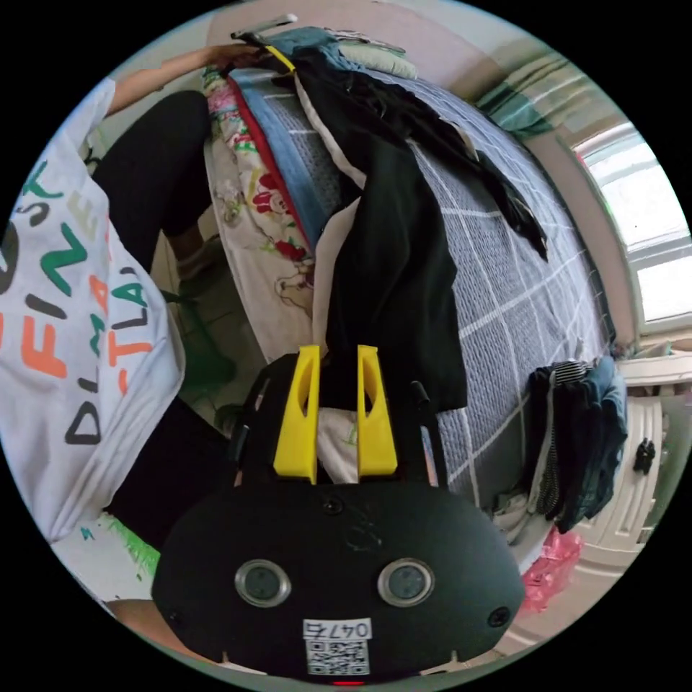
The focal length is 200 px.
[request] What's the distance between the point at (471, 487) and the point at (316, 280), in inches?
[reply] It's about 13.5 in.
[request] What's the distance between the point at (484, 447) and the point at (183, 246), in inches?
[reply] It's about 27.7 in.
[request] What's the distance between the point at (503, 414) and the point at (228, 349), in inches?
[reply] It's about 26.3 in.
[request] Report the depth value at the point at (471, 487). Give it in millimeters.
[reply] 222 mm from the camera.
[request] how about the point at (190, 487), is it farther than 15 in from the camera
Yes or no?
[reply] no
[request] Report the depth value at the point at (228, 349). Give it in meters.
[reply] That's 0.539 m.
